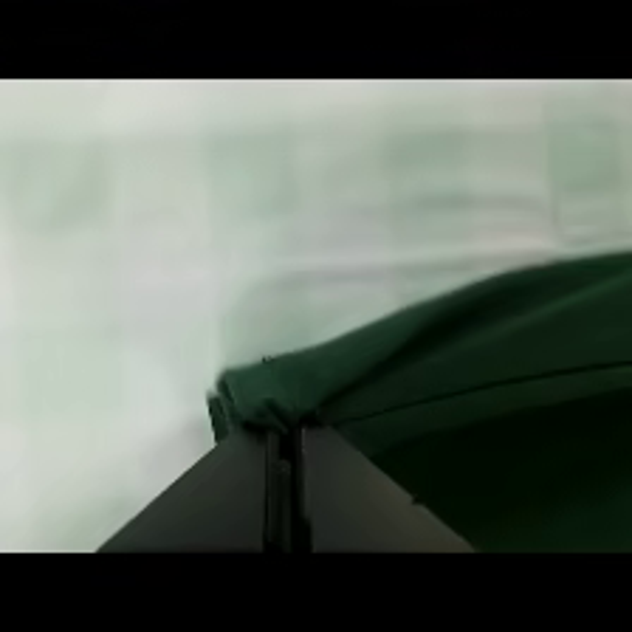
Input: How far from the camera would you say the spot at pixel <246, 275> is?
Options: 283 mm | 499 mm
Output: 283 mm
Input: How far from the camera would you say the spot at pixel <328, 314> is?
Options: 909 mm | 289 mm | 513 mm
Output: 289 mm
Input: How far from the camera would you say the spot at pixel <393, 241> is?
Options: 296 mm | 35 mm | 71 mm | 145 mm
Output: 296 mm
Input: How far from the camera would you say the spot at pixel <531, 215> is?
Options: 308 mm | 179 mm
Output: 308 mm
